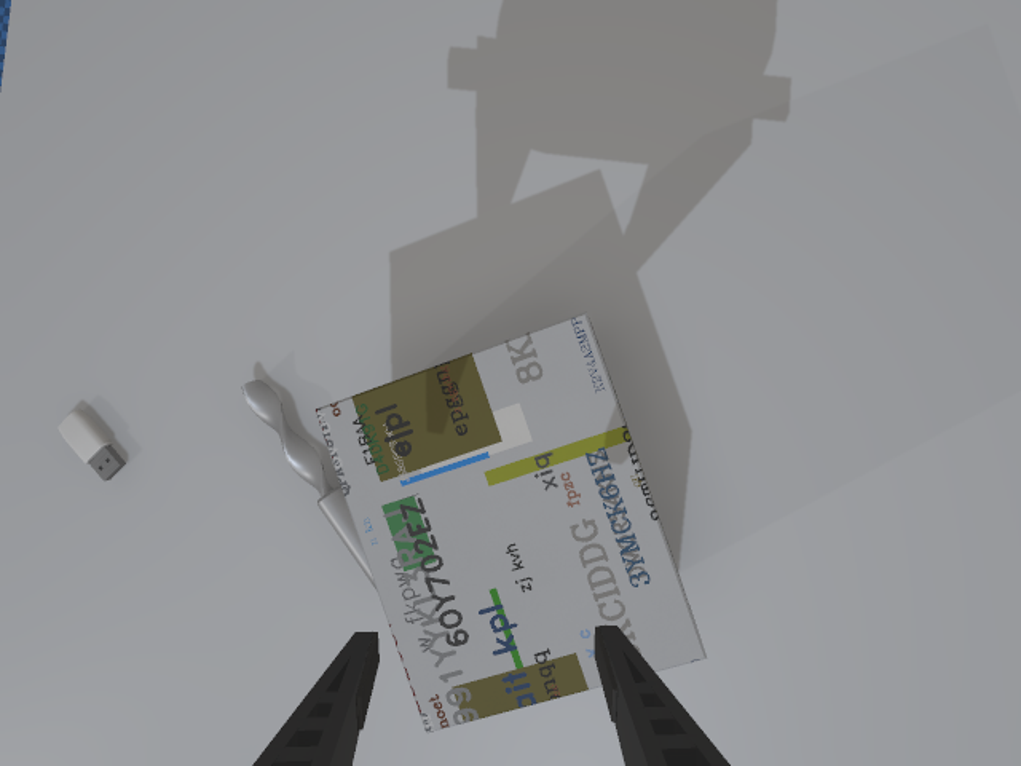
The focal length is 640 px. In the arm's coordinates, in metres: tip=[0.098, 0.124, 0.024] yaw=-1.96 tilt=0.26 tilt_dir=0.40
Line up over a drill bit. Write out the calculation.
Drill bit: pixel (307, 468)
Where the gripper would land: (517, 569)
Gap right in the image ~ -0.104 m
Gap up in the image ~ 0.019 m
Image right, in the arm's axes = (cos(yaw), sin(yaw)) = (cos(-1.96), sin(-1.96)) = (-0.379, -0.925)
Image up, in the arm's axes = (-sin(yaw), cos(yaw)) = (0.925, -0.379)
Move = gap right * image right + gap up * image up = -0.104 * (-0.379, -0.925) + 0.019 * (0.925, -0.379) = (0.057, 0.089) m
Target = tip + move = (0.098, 0.124) + (0.057, 0.089) = (0.155, 0.213) m
Distance to move = sqrt(0.057**2 + 0.089**2) = 0.106 m
Lined up before moving (within 0.02 m)? 0.106 >= 0.02, so no
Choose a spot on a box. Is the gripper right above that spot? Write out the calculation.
Box: pixel (508, 524)
Where the gripper would land: (517, 569)
Gap right in the image ~ -0.003 m
Gap up in the image ~ 0.015 m
Image right, in the arm's axes = (cos(yaw), sin(yaw)) = (cos(-1.96), sin(-1.96)) = (-0.379, -0.925)
Image up, in the arm's axes = (-sin(yaw), cos(yaw)) = (0.925, -0.379)
Move = gap right * image right + gap up * image up = -0.003 * (-0.379, -0.925) + 0.015 * (0.925, -0.379) = (0.015, -0.003) m
Target = tip + move = (0.098, 0.124) + (0.015, -0.003) = (0.113, 0.121) m
Distance to move = sqrt(0.015**2 + (-0.003)**2) = 0.015 m
Lined up (within 0.02 m)? 0.015 < 0.02, so yes
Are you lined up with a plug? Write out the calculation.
Plug: pixel (91, 444)
Where the gripper would land: (517, 569)
Gap right in the image ~ -0.213 m
Gap up in the image ~ 0.028 m
Image right, in the arm's axes = (cos(yaw), sin(yaw)) = (cos(-1.96), sin(-1.96)) = (-0.379, -0.925)
Image up, in the arm's axes = (-sin(yaw), cos(yaw)) = (0.925, -0.379)
Move = gap right * image right + gap up * image up = -0.213 * (-0.379, -0.925) + 0.028 * (0.925, -0.379) = (0.107, 0.186) m
Target = tip + move = (0.098, 0.124) + (0.107, 0.186) = (0.205, 0.310) m
Distance to move = sqrt(0.107**2 + 0.186**2) = 0.215 m
Lined up (within 0.02 m)? 0.215 >= 0.02, so no
